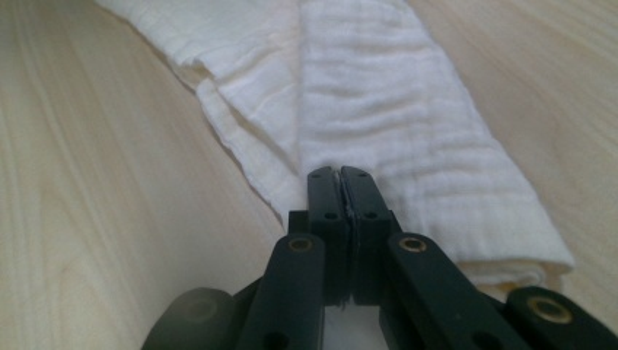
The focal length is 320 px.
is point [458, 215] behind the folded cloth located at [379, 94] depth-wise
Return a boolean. false
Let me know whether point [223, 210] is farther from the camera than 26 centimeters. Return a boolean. false
